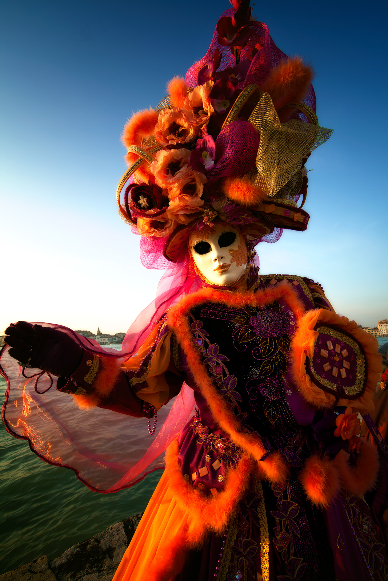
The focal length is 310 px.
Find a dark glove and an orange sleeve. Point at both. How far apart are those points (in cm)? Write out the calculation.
Dark glove: pixel (43, 348), depth ≈ 85.8 cm
Orange sleeve: pixel (155, 372), depth ≈ 101.4 cm
Gap across the image ≈ 31.3 cm
Depth gap = 101.4 − 85.8 = 15.6 cm
Straight-line distance = √(gap across the image² + depth gap²) = √(31.3² + 15.6²) = 35.0 cm
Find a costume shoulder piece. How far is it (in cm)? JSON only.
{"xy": [335, 362], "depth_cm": 84.3}
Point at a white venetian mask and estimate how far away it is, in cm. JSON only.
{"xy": [220, 254], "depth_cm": 108.2}
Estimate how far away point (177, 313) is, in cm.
107.9
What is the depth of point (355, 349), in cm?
85.6
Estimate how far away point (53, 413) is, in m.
1.067
